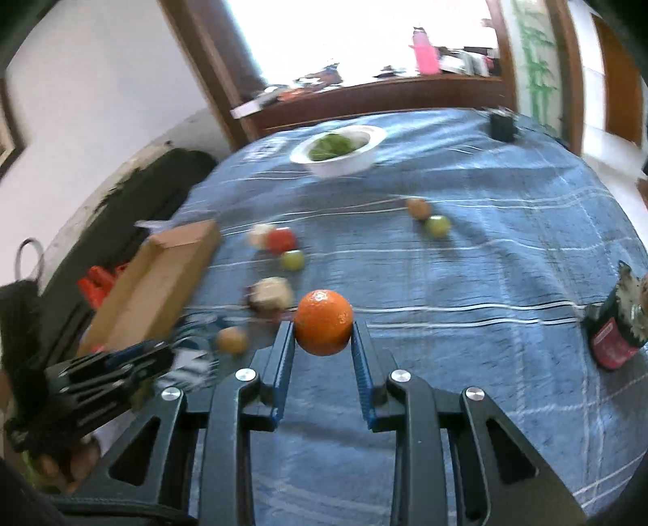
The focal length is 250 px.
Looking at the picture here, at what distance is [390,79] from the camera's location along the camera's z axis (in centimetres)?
59.7

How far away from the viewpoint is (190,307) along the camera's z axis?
0.285 meters

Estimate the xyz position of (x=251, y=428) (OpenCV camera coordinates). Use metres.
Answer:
(-0.021, 0.050, 0.063)

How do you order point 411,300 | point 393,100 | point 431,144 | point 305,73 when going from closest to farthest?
point 411,300
point 431,144
point 393,100
point 305,73

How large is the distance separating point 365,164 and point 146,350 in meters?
0.353

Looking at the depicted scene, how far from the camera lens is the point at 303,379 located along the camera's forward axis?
0.178 m

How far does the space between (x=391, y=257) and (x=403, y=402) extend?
0.179m

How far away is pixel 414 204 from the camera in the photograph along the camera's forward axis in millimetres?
250

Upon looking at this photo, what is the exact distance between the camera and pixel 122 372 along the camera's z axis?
5.02 inches

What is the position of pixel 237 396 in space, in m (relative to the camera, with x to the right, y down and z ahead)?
(-0.025, 0.039, 0.065)

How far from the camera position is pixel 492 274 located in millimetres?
179

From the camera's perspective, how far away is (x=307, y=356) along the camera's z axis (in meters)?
0.191

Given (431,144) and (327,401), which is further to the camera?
(431,144)

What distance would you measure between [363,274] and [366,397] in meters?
0.163

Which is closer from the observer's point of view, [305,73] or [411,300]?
[411,300]

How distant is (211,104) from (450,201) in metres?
1.466

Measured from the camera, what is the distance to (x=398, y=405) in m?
0.067

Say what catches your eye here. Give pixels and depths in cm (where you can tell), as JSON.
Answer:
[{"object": "brown fruit", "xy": [418, 207], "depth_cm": 24.7}, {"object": "red can", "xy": [616, 336]}]
